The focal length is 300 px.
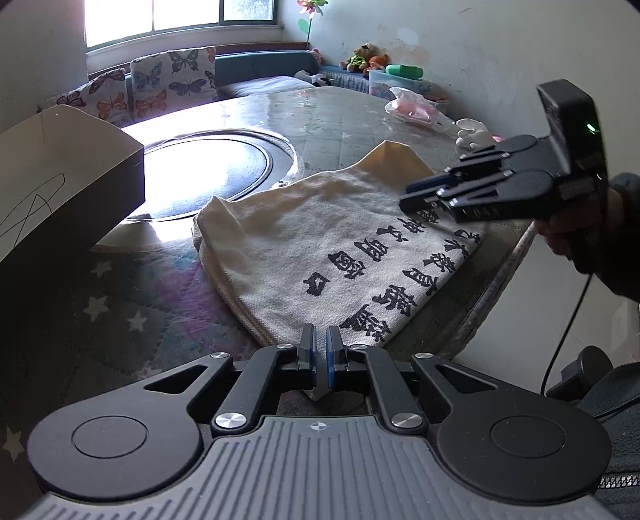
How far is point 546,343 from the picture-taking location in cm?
91.7

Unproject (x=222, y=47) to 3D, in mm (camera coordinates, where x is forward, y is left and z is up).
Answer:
(2004, 837, 1878)

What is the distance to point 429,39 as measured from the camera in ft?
5.32

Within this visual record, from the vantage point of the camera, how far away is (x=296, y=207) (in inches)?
10.02

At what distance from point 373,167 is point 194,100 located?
1.88 meters

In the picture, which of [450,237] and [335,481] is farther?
[450,237]

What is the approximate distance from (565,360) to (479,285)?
3.727ft

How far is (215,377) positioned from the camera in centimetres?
7.9

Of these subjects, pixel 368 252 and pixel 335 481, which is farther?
pixel 368 252

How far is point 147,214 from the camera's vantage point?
26.8 centimetres

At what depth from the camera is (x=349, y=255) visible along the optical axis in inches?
8.77

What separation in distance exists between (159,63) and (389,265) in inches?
80.19

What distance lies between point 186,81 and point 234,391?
2.11m

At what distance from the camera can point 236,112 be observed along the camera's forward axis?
1.789 feet

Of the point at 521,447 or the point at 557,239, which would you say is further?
the point at 557,239

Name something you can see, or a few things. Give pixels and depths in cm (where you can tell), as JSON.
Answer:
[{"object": "cream cloth shopping bag", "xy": [320, 240], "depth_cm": 23.2}, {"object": "cardboard box", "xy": [60, 192]}, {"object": "white toy", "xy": [474, 138], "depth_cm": 46.9}, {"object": "pink plastic bag", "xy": [412, 110], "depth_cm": 53.5}]

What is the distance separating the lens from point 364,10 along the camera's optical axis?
1.81 meters

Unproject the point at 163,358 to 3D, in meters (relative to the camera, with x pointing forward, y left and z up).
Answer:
(0.156, 0.094, -0.058)
